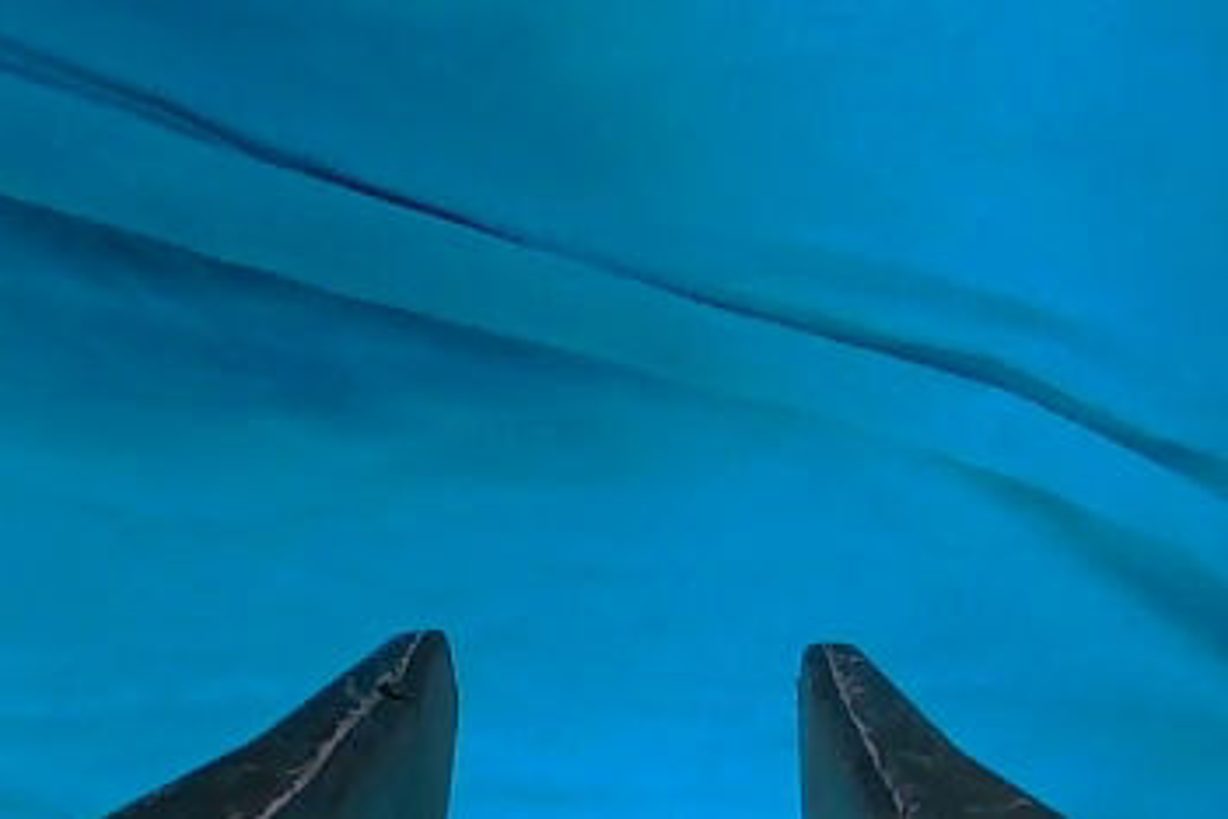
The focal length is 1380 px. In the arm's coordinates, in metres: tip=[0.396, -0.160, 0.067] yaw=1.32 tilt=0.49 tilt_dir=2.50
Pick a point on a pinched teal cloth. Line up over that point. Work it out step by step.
Pinched teal cloth: at (652, 180)
Where the gripper would land: (567, 496)
Offset right in the picture ≈ 0.011 m
Offset up in the picture ≈ 0.044 m
Picture right, in the arm's axes = (cos(yaw), sin(yaw)) = (cos(1.32), sin(1.32)) = (0.248, 0.969)
Picture up, in the arm's axes = (-sin(yaw), cos(yaw)) = (-0.969, 0.248)
Move = offset right × picture right + offset up × picture up = 0.011 × (0.248, 0.969) + 0.044 × (-0.969, 0.248) = (-0.040, 0.022) m
New position = tip + move = (0.396, -0.160) + (-0.040, 0.022) = (0.356, -0.138) m
Distance to move = √((-0.040)² + 0.022²) = 0.046 m
Lined up before the move (within 0.02 m)? 0.046 ≥ 0.02, so no
